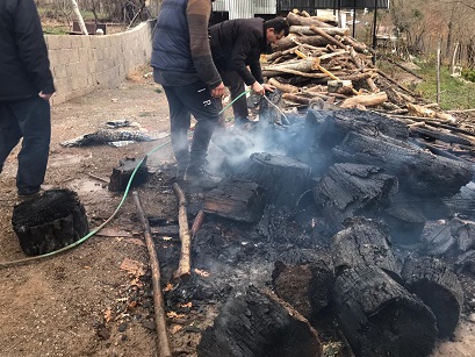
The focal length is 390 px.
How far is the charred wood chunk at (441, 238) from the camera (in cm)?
349.8
